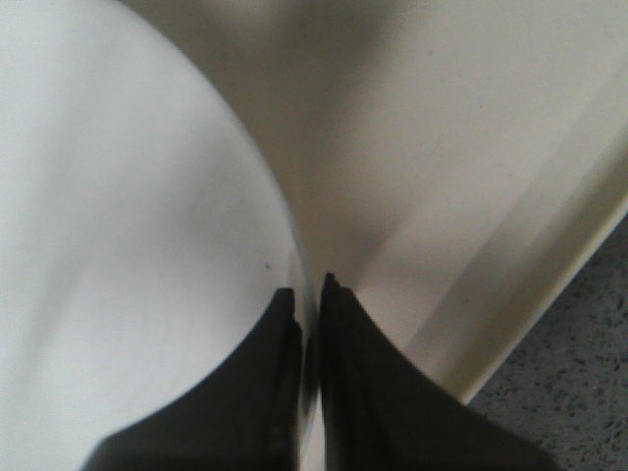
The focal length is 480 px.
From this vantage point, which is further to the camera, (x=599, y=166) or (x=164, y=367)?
(x=164, y=367)

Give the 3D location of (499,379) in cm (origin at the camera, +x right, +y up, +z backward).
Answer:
(5.4, -4.8, -14.1)

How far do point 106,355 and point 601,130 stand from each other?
0.159 metres

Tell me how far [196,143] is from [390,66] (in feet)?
0.191

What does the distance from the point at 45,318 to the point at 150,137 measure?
0.233 feet

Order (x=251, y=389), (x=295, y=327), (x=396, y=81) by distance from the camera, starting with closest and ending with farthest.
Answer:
(x=251, y=389), (x=295, y=327), (x=396, y=81)

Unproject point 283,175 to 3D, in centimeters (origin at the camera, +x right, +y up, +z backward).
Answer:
(-0.9, 1.1, -13.7)

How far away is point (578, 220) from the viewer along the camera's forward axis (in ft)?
0.423

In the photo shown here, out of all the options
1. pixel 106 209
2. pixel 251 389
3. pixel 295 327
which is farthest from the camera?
pixel 106 209

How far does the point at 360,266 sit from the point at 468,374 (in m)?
0.045

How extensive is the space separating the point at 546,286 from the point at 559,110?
0.155ft

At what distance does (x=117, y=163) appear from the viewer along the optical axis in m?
0.144

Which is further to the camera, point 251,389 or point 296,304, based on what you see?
point 296,304

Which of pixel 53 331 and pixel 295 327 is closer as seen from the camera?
pixel 295 327

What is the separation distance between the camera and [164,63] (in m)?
0.136

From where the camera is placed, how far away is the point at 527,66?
0.123 meters

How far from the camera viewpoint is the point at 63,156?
14.7 centimetres

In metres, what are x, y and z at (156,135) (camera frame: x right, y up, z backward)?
(-0.046, 0.023, -0.141)

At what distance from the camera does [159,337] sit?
15.3 centimetres

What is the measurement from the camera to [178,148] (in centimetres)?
14.0

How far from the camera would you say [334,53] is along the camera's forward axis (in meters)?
0.128

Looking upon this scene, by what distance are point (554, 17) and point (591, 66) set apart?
1.5 centimetres

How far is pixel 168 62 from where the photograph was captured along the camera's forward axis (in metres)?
0.136
